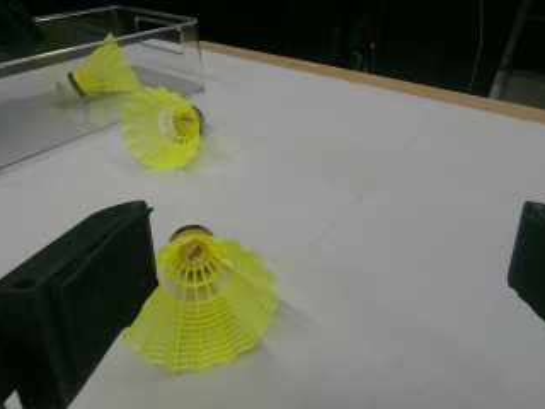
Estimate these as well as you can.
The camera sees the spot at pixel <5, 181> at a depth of 298 millimetres.
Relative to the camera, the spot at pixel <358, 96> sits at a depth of 420 millimetres.
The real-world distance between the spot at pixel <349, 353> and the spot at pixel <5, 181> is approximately 286 millimetres.
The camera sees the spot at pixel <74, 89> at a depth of 326 millimetres.
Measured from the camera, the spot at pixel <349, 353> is 170 millimetres away.
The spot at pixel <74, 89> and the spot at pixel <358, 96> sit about 284 millimetres from each other.
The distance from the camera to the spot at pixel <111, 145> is 341 millimetres.
